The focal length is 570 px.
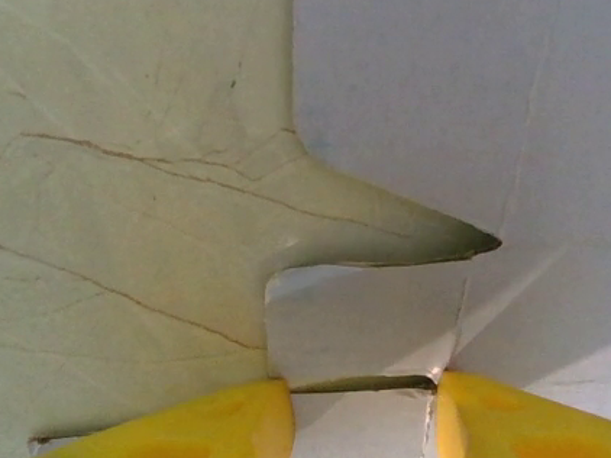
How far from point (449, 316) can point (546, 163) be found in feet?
0.091

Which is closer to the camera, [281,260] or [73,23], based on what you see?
[73,23]

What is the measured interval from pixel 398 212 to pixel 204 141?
0.090 feet

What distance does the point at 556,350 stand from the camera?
93 millimetres

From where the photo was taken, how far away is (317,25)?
0.201 feet

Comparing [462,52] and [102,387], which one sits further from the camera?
[102,387]

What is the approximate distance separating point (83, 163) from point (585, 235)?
6.8 cm

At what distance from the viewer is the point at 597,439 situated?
0.067 m

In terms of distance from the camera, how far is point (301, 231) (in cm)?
7.7

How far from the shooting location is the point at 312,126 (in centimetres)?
6.8

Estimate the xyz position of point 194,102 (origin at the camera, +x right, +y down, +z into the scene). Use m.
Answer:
(-0.012, -0.014, 0.065)

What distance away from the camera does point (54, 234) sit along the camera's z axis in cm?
7.2

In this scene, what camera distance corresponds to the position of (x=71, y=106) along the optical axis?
0.208 feet

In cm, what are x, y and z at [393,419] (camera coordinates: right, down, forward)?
(1.5, 3.2, 9.7)

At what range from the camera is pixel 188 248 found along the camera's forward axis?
0.076 m

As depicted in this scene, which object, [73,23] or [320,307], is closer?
[73,23]

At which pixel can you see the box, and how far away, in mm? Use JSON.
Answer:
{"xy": [359, 332], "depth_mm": 86}

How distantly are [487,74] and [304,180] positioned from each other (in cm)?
2.6
